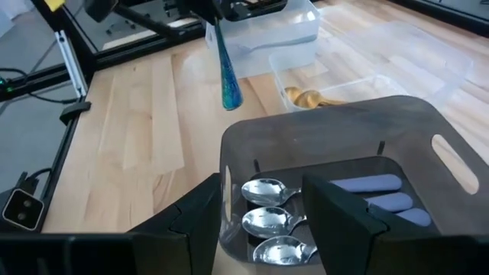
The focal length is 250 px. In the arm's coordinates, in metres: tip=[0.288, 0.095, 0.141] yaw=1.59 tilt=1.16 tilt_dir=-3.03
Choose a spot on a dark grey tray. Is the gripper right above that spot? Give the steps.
Dark grey tray: at (335, 125)
Where the gripper would land: below the image
Error right in the image: about 0.068 m
Error up in the image: about 0.131 m
Image right, in the arm's axes = (cos(yaw), sin(yaw)) = (cos(1.59), sin(1.59)) = (-0.019, 1.000)
Image up, in the arm's axes = (-sin(yaw), cos(yaw)) = (-1.000, -0.019)
Move = error right * image right + error up * image up = 0.068 * (-0.019, 1.000) + 0.131 * (-1.000, -0.019) = (-0.132, 0.066) m
New position = tip + move = (0.288, 0.095) + (-0.132, 0.066) = (0.156, 0.161) m
Distance to move = sqrt((-0.132)^2 + 0.066^2) = 0.148 m
Lined up (within 0.02 m)? 0.148 >= 0.02, so no
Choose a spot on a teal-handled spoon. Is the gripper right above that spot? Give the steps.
Teal-handled spoon: at (226, 72)
Where the gripper would land: below the image
Error right in the image: about -0.032 m
Error up in the image: about 0.148 m
Image right, in the arm's axes = (cos(yaw), sin(yaw)) = (cos(1.59), sin(1.59)) = (-0.019, 1.000)
Image up, in the arm's axes = (-sin(yaw), cos(yaw)) = (-1.000, -0.019)
Move = error right * image right + error up * image up = -0.032 * (-0.019, 1.000) + 0.148 * (-1.000, -0.019) = (-0.147, -0.035) m
New position = tip + move = (0.288, 0.095) + (-0.147, -0.035) = (0.141, 0.060) m
Distance to move = sqrt((-0.147)^2 + (-0.035)^2) = 0.151 m
Lined up (within 0.02 m)? 0.151 >= 0.02, so no
